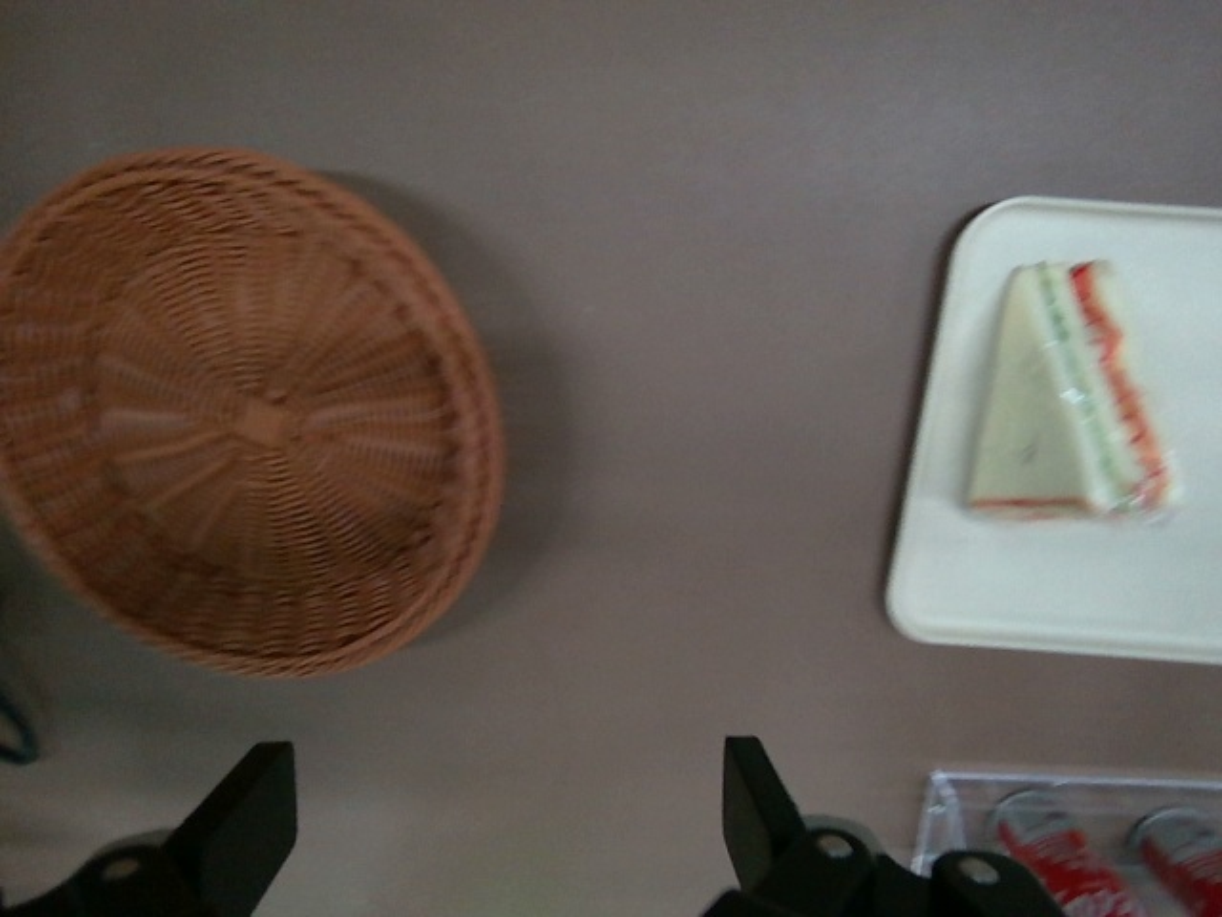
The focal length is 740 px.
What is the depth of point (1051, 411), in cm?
36.5
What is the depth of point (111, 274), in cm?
40.9
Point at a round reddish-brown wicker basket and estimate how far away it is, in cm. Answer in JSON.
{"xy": [252, 453], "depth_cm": 44.2}
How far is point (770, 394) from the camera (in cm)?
43.4
